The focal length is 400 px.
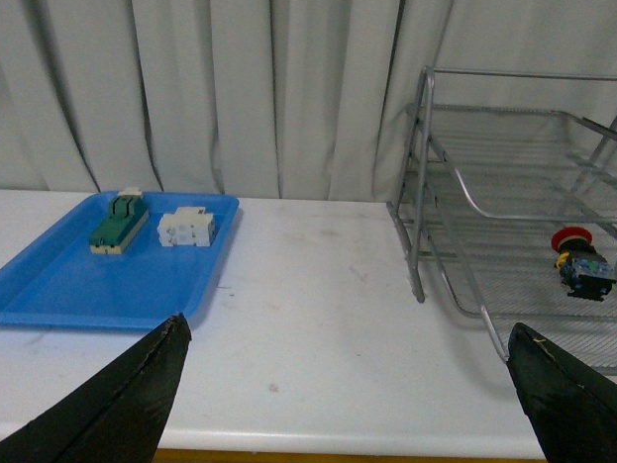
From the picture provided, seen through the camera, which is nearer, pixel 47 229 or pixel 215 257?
pixel 215 257

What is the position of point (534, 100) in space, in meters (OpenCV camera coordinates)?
(0.359, -0.209, 0.628)

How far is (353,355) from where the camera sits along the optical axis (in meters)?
0.426

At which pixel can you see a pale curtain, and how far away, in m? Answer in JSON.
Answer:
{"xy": [238, 93], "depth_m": 0.623}

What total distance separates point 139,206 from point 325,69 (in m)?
0.369

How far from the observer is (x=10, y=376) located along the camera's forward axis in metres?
0.391

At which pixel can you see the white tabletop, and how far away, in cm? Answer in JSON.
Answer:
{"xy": [307, 290], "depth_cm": 51.9}

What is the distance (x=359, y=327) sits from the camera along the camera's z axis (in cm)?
46.2

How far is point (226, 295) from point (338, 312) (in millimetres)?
144

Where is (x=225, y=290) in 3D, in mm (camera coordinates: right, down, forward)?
(-108, 77, 513)

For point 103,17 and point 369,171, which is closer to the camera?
point 103,17

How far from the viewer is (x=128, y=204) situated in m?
0.631

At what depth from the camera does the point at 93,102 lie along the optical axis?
637 millimetres

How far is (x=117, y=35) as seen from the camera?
0.583 m

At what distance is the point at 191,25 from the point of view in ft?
1.859

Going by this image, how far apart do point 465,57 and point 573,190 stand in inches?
9.78

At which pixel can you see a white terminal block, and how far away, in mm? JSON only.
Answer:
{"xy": [186, 229], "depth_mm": 592}

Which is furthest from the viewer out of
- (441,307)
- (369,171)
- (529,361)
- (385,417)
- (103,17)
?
(369,171)

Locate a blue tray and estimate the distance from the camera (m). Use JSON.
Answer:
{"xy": [51, 290], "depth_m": 0.505}

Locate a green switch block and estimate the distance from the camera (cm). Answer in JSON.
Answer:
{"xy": [119, 223], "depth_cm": 60.5}

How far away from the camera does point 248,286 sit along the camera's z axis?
523 millimetres

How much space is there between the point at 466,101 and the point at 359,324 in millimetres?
403
